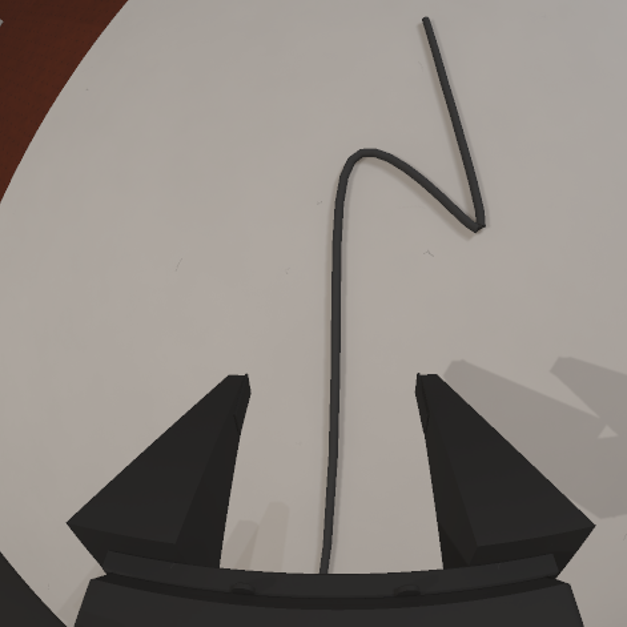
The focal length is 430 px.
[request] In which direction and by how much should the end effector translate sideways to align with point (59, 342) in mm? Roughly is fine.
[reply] Looks like 226 millimeters to the left.
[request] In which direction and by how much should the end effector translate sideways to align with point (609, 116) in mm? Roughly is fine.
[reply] Looks like 182 millimeters to the right.
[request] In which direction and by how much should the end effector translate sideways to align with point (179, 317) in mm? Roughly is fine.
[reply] Looks like 106 millimeters to the left.
